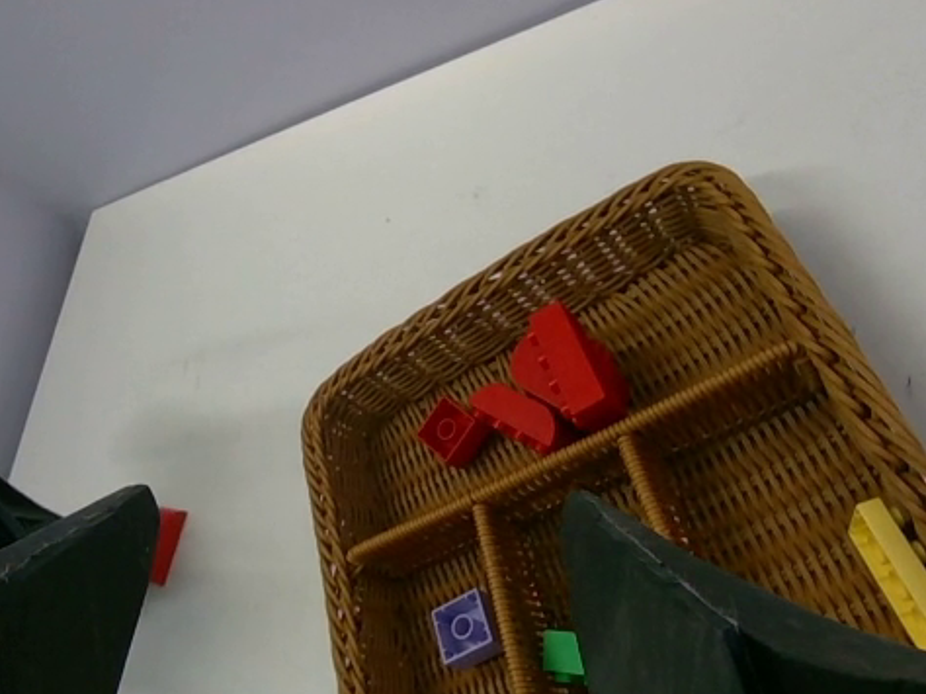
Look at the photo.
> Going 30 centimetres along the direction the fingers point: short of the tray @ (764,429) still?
No
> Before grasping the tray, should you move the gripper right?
Yes
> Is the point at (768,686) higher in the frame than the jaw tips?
No.
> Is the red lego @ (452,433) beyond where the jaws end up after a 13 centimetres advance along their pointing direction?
Yes
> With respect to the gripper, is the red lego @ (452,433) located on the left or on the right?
Relative to the gripper, the red lego @ (452,433) is on the right.
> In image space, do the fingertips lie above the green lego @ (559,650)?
Yes.
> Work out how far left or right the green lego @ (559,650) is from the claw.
The off-center distance of the green lego @ (559,650) from the gripper centerline is 9.0 centimetres to the right.
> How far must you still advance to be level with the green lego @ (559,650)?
The green lego @ (559,650) lies ahead of the gripper tips, along the gripper axis, by 6.6 centimetres.
